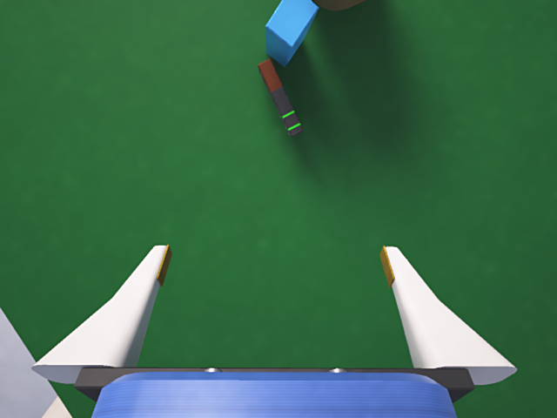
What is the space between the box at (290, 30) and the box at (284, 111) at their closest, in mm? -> 7
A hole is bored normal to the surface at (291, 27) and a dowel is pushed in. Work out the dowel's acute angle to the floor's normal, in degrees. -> 0
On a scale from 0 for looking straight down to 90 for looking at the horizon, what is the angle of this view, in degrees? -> 17
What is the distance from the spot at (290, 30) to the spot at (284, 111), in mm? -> 67
